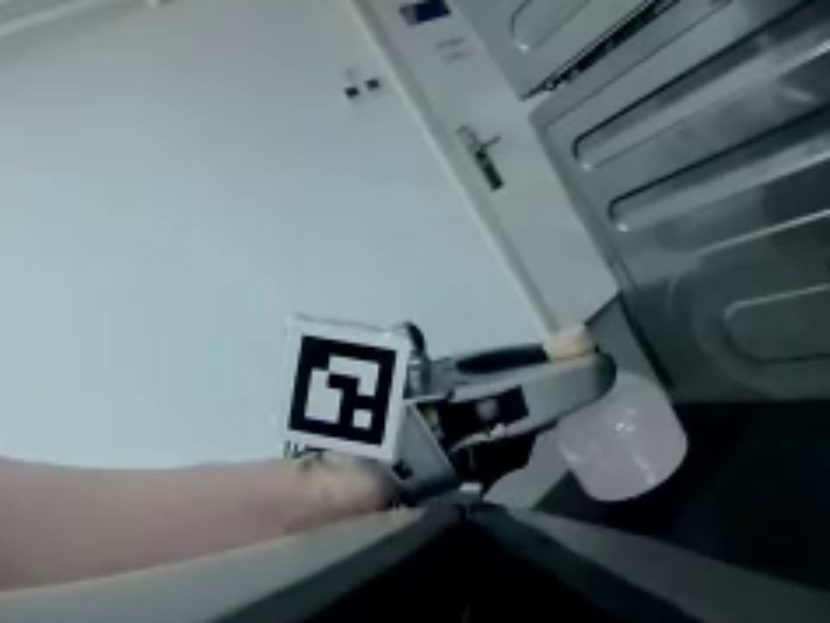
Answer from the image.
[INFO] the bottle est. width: 78 mm.
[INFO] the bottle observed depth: 315 mm.
